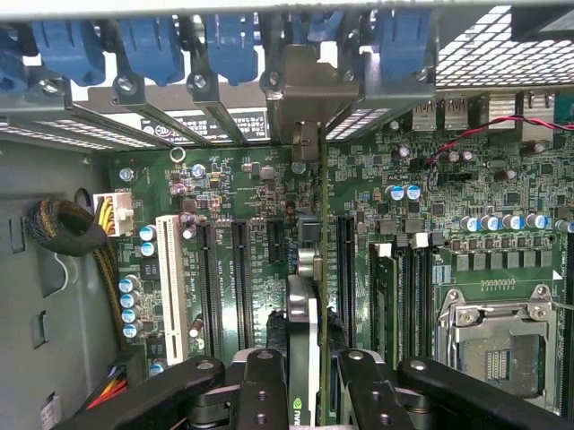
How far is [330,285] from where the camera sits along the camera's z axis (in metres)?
0.21

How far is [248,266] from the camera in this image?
0.694 ft

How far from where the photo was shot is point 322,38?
0.300 feet

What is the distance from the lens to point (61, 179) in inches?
6.69

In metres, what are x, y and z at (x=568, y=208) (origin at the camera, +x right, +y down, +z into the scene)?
(0.172, -0.007, 0.213)

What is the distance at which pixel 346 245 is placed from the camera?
20.9 cm

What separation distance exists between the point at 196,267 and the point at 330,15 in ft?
0.53

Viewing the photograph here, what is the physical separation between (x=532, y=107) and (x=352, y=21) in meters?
0.14

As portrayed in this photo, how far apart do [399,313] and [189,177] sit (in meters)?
0.15

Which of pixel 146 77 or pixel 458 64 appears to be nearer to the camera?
pixel 146 77

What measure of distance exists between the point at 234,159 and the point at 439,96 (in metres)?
0.12

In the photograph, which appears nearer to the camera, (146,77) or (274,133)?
(146,77)

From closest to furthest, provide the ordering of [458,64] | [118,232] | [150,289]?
1. [458,64]
2. [118,232]
3. [150,289]

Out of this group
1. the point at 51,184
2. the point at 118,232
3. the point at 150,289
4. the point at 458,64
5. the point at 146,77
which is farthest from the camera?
the point at 150,289

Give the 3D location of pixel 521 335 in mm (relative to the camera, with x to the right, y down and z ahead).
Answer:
(147, 73, 218)

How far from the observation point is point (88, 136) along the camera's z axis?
0.14 metres

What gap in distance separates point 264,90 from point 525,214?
0.635 ft

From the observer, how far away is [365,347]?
21.7 cm

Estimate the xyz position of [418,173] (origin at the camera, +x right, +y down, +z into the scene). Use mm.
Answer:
(78, -27, 209)

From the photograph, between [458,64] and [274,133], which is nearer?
[458,64]

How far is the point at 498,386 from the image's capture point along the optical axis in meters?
0.22

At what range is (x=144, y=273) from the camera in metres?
0.21
